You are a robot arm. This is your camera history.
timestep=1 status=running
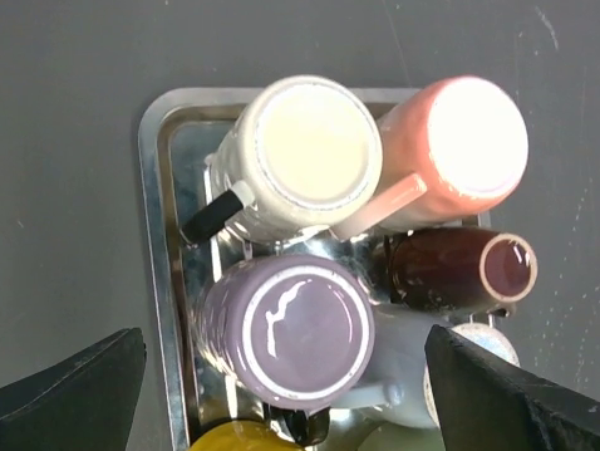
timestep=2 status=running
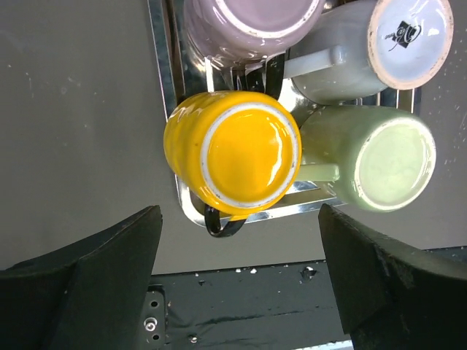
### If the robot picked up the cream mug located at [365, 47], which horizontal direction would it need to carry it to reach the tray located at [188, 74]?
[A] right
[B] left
[B]

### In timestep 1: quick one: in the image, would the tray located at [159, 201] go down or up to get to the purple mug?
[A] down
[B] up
[A]

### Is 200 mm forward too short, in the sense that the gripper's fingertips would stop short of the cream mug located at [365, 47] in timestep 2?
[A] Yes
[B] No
[B]

